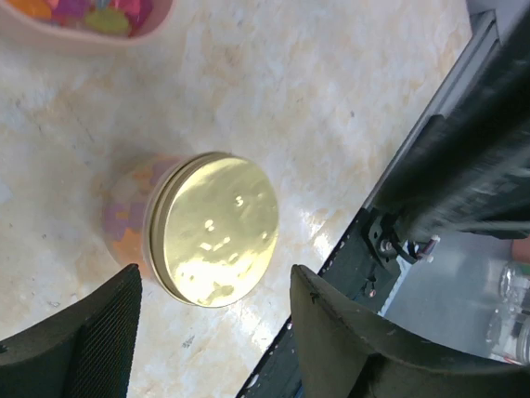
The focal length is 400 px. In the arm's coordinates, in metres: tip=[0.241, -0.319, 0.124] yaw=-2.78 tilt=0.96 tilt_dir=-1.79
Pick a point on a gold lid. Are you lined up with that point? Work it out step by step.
Gold lid: at (213, 230)
Where the gripper would land if lowered vertically: (94, 237)
Offset right in the picture: about 0.037 m
Offset up in the picture: about 0.010 m
Picture right, in the arm's axes = (cos(yaw), sin(yaw)) = (cos(-2.78), sin(-2.78)) = (-0.935, -0.354)
Picture up, in the arm's axes = (-sin(yaw), cos(yaw)) = (0.354, -0.935)
Move = offset right * picture right + offset up * picture up = 0.037 * (-0.935, -0.354) + 0.010 * (0.354, -0.935) = (-0.031, -0.022) m
New position = tip + move = (0.241, -0.319) + (-0.031, -0.022) = (0.210, -0.341) m
Distance to move = sqrt((-0.031)^2 + (-0.022)^2) = 0.038 m
Lined up (within 0.02 m)? 0.038 >= 0.02, so no
